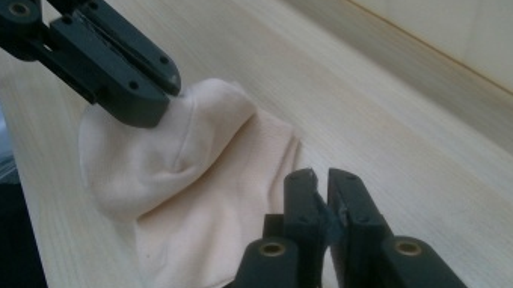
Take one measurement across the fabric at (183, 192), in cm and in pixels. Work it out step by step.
Physical span ≈ 9.3 cm
Edge pixels: (101, 211), (289, 169)
Span in pixels = sqrt((289 - 101)^2 + (211 - 169)^2) = 193 px
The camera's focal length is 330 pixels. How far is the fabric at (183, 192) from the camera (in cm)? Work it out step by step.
Distance = focal length * physical span / span in pixels = 330 * 9.3 / 193 = 15.9 cm
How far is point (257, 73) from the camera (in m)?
0.209
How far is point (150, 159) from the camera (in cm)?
14.7
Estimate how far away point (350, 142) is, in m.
0.169
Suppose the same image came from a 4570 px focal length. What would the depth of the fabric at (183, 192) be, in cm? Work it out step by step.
Distance = focal length * physical span / span in pixels = 4570 * 9.3 / 193 = 220.2 cm
